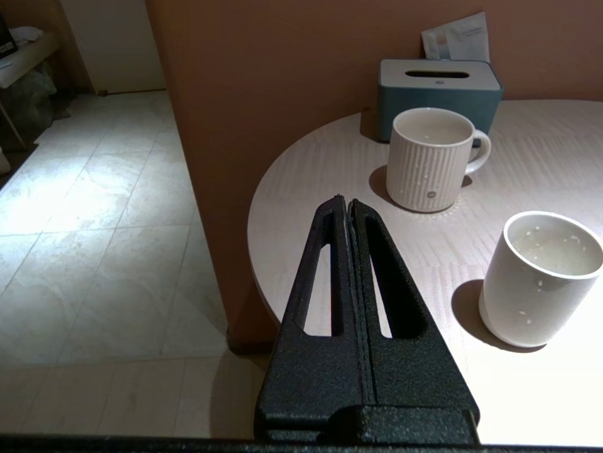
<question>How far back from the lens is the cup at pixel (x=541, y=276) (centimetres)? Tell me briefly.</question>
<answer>Seen from the camera, the cup at pixel (x=541, y=276) lies at a depth of 29.4 cm.</answer>
